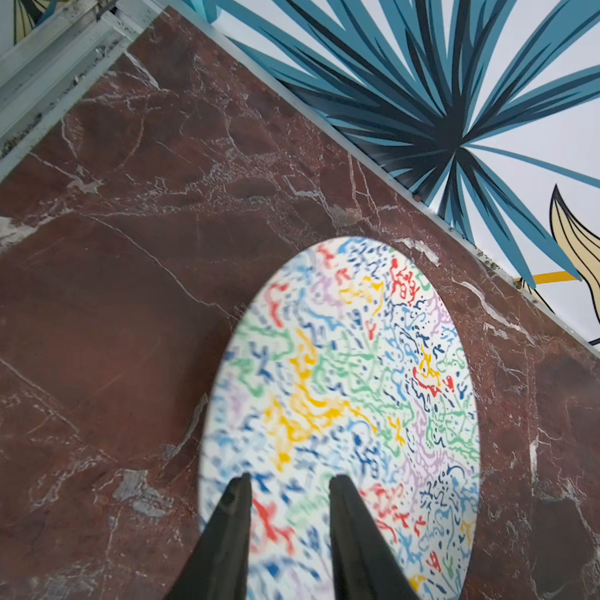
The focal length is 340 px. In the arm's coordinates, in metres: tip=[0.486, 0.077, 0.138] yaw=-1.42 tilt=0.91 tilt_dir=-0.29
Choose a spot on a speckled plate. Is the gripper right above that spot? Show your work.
Speckled plate: pixel (349, 363)
Spot straight below the gripper: (191, 454)
Gap right in the image ≈ 0.089 m
Gap up in the image ≈ 0.050 m
Image right, in the arm's axes = (cos(yaw), sin(yaw)) = (cos(-1.42), sin(-1.42)) = (0.150, -0.989)
Image up, in the arm's axes = (-sin(yaw), cos(yaw)) = (0.989, 0.150)
Move = gap right × image right + gap up × image up = 0.089 × (0.150, -0.989) + 0.050 × (0.989, 0.150) = (0.063, -0.081) m
New position = tip + move = (0.486, 0.077) + (0.063, -0.081) = (0.549, -0.004) m
Distance to move = √(0.063² + (-0.081)²) = 0.103 m
Lined up (within 0.02 m)? 0.103 ≥ 0.02, so no
